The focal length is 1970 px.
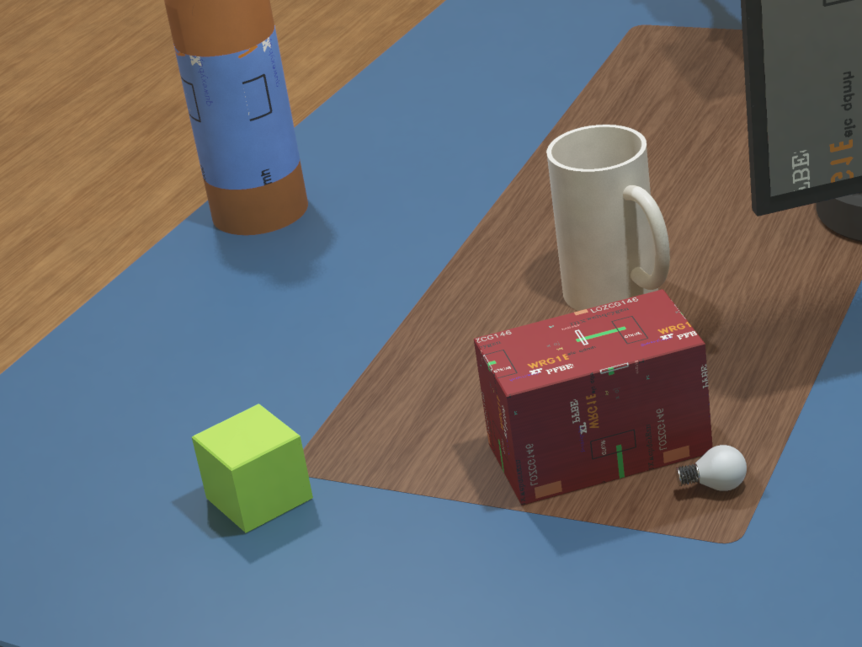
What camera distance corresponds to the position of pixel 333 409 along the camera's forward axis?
1292mm

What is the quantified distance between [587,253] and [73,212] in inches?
97.04

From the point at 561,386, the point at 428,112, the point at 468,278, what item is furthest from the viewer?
the point at 428,112

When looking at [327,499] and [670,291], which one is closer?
[327,499]

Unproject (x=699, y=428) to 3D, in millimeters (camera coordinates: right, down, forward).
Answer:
(162, 63, 1184)

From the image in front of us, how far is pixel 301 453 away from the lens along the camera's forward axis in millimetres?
1192

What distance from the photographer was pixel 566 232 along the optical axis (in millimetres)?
1324

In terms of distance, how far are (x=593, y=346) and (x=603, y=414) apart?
41 mm

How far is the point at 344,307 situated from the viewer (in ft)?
4.596

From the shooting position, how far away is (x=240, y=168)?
4.854 ft

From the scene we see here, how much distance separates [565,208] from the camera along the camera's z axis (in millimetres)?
1313

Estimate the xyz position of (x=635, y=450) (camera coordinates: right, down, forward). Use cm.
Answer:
(12.3, 7.6, 117.9)

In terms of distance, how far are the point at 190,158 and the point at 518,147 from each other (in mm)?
2279

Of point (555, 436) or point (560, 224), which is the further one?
point (560, 224)

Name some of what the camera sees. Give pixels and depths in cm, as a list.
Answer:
- box (594, 395): 115.1 cm
- mug (605, 216): 130.3 cm

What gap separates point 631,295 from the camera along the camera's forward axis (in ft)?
4.391

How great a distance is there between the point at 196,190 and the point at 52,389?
7.650 ft

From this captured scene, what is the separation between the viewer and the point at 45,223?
363.6 centimetres
